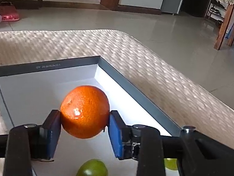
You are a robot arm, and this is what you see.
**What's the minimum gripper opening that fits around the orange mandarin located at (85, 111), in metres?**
0.032 metres

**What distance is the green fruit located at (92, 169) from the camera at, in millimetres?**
195 millimetres

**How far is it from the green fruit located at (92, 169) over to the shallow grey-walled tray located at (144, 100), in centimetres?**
12.9 centimetres

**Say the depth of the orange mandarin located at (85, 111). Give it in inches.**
5.4 inches

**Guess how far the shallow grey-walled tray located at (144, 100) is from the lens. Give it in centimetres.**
29.0 centimetres

